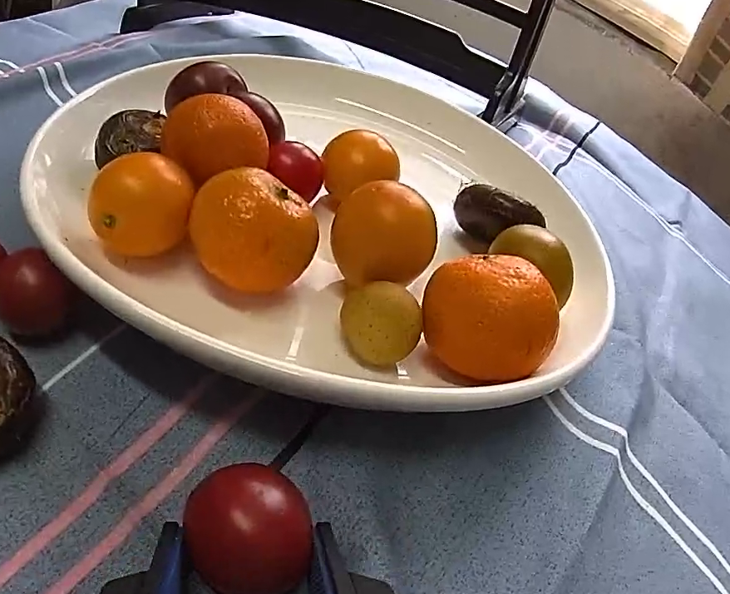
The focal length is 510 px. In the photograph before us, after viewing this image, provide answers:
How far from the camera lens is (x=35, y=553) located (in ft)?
0.318

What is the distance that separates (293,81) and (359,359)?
207mm

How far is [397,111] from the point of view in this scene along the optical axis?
1.000 ft

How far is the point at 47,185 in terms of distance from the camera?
0.163 meters

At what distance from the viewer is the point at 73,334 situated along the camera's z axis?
0.150m

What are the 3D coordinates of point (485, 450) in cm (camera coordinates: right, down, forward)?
(4.2, 4.9, 16.3)

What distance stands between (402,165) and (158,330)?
0.197m

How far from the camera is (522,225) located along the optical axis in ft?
0.660

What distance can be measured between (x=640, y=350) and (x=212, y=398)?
0.680 ft

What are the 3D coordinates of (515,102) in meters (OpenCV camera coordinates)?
(0.133, -0.167, 0.402)

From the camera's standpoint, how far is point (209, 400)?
146mm

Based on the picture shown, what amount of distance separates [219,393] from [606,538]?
0.142 metres

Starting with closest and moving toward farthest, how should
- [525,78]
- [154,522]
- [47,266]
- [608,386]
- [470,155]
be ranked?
[154,522]
[47,266]
[608,386]
[470,155]
[525,78]

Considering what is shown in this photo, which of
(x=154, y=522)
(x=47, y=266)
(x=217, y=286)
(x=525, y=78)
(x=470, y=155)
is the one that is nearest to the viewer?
(x=154, y=522)

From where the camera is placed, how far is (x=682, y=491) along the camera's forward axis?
18.4 centimetres

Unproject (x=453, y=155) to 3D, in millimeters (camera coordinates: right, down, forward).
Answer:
(54, -84, 293)

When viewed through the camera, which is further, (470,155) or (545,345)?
(470,155)

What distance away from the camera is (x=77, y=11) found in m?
0.425

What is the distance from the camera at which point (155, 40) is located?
377 millimetres

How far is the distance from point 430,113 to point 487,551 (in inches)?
9.87

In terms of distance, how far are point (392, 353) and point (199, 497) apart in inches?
2.91

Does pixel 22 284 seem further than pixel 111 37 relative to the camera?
No

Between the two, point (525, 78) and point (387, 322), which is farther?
point (525, 78)
